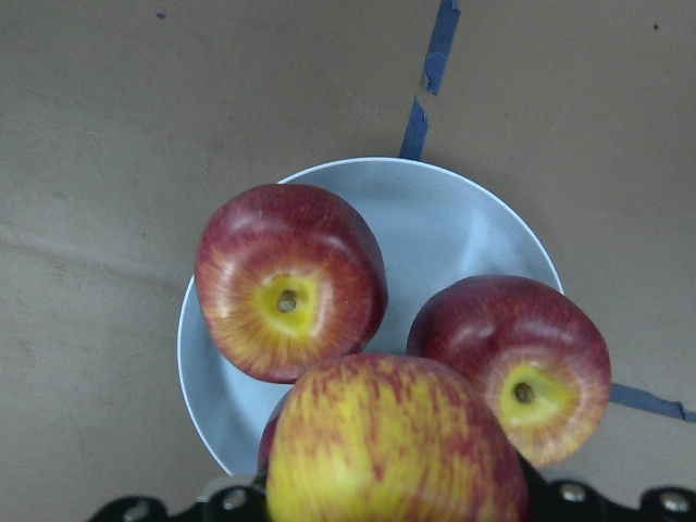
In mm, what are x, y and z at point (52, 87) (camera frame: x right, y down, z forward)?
(-140, -79, 232)

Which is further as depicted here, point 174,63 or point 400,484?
point 174,63

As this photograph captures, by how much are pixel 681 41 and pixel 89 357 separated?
1.055 ft

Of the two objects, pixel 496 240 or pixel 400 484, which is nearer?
pixel 400 484

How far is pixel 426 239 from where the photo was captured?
0.237 m

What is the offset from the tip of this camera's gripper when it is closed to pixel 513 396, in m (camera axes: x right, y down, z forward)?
(0.049, -0.008, 0.028)

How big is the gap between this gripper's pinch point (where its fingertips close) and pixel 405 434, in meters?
0.056

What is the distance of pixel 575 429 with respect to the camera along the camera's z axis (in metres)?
0.185

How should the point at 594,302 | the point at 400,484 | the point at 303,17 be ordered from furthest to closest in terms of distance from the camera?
the point at 594,302 > the point at 303,17 > the point at 400,484

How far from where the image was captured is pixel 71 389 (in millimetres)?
255

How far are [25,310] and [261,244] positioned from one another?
0.505ft

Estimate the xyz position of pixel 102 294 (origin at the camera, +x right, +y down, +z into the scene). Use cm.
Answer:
(-12.4, 1.8, 24.7)

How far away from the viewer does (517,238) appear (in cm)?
22.9

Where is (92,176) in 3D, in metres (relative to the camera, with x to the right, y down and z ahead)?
(-0.124, -0.038, 0.238)

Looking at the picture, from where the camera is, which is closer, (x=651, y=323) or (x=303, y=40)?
(x=303, y=40)

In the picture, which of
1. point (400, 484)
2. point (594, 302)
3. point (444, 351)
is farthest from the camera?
point (594, 302)

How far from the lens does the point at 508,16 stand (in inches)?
8.96

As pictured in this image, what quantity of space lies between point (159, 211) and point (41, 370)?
10.3 centimetres

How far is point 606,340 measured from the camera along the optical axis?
0.252 meters

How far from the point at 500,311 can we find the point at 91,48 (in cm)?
21.4

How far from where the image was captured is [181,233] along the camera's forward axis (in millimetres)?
243

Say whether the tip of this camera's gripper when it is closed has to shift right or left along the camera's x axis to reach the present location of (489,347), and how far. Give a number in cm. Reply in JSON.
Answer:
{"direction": "right", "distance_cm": 3.9}

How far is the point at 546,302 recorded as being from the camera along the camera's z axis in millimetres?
190

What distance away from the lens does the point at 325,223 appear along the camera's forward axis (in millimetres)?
178

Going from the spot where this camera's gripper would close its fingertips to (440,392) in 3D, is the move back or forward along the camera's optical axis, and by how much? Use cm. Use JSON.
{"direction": "back", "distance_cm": 4.1}

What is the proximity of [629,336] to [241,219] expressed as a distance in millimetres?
199

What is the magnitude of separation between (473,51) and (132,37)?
156 millimetres
